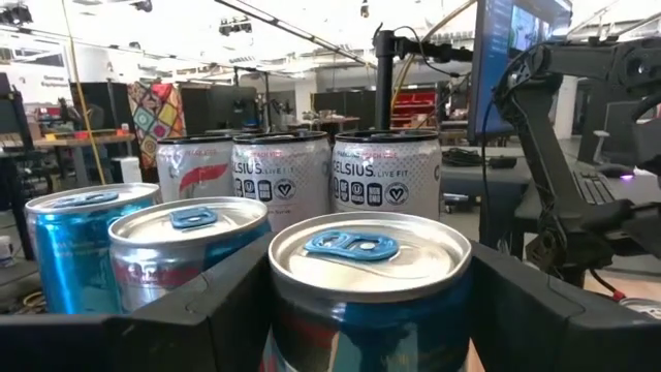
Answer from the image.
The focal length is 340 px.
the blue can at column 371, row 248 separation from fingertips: 22 mm.
